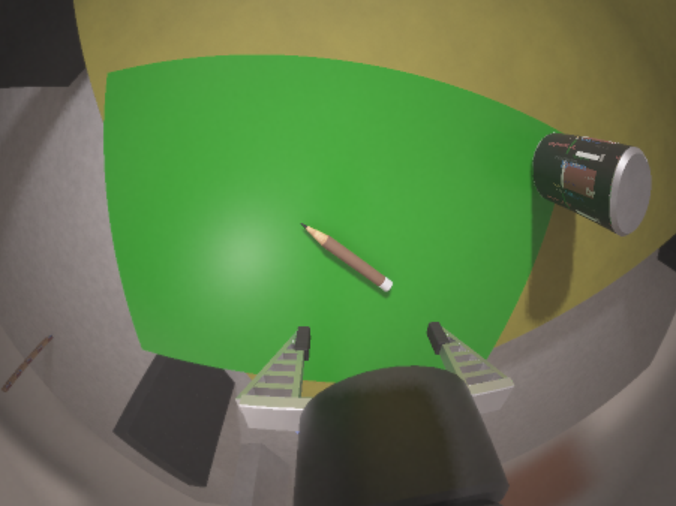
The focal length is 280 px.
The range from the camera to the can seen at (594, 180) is 5.6 inches.
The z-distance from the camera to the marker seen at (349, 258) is 9.7 inches.
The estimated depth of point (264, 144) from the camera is 8.4 inches.
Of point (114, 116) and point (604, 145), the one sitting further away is point (114, 116).
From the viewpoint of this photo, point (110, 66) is 6.4 inches away.
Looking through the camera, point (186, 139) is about 8.1 inches away.
